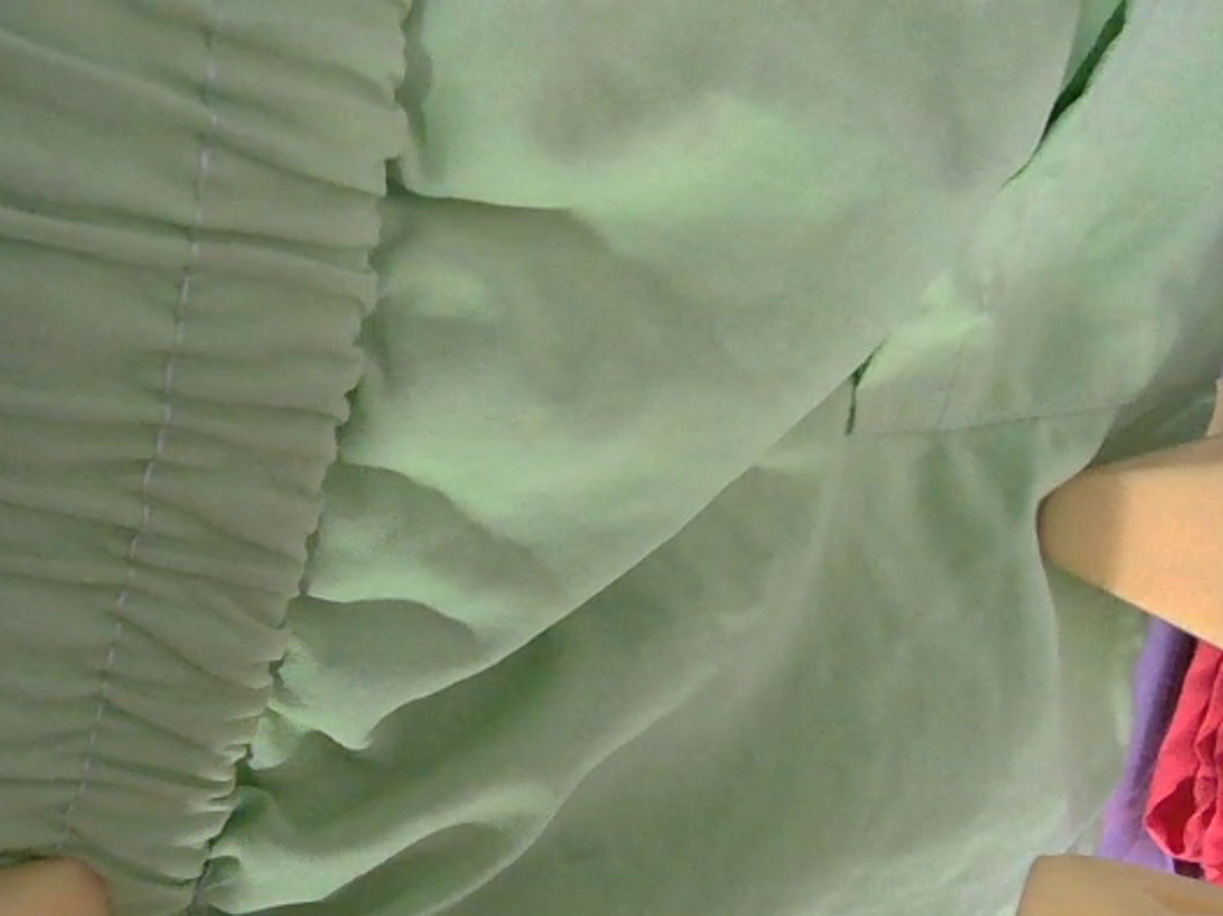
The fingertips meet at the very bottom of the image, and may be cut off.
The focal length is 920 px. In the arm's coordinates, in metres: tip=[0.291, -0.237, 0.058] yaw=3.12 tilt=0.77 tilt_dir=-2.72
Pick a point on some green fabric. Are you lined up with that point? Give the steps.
Green fabric: pixel (691, 707)
Going straight down, the gripper lands at: (414, 821)
Gap right in the image ≈ 0.053 m
Gap up in the image ≈ 0.002 m
Image right, in the arm's axes = (cos(yaw), sin(yaw)) = (cos(3.12), sin(3.12)) = (-1.000, 0.022)
Image up, in the arm's axes = (-sin(yaw), cos(yaw)) = (-0.022, -1.000)
Move = gap right × image right + gap up × image up = 0.053 × (-1.000, 0.022) + 0.002 × (-0.022, -1.000) = (-0.053, -0.001) m
Goal = tip + move = (0.291, -0.237) + (-0.053, -0.001) = (0.238, -0.238) m
Length of the move = √((-0.053)² + (-0.001)²) = 0.053 m
Lined up (within 0.02 m)? 0.053 ≥ 0.02, so no
